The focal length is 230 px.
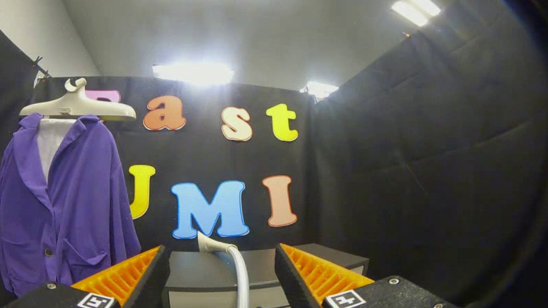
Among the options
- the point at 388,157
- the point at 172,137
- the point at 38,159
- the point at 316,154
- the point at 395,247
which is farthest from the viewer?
the point at 316,154

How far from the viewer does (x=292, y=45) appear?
105.87 inches

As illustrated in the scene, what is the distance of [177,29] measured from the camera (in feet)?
7.110

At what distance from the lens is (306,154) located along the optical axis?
1.269 m

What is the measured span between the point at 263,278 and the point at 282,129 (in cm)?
98.9

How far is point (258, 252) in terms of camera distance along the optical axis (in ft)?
2.258

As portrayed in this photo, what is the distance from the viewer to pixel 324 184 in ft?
3.715

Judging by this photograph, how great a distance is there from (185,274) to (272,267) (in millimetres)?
217

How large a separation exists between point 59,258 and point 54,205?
134 mm

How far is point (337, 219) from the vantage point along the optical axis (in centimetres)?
101.7

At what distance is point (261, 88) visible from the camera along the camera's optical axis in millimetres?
1396

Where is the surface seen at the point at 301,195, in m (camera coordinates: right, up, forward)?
(0.151, -0.243, 1.153)

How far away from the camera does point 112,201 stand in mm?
383

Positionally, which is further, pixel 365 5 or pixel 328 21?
pixel 328 21

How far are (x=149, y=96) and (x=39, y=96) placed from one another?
755 mm

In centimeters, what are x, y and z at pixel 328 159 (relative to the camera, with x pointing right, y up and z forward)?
(29.7, -3.4, 119.2)

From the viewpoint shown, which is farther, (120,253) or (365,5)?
(365,5)
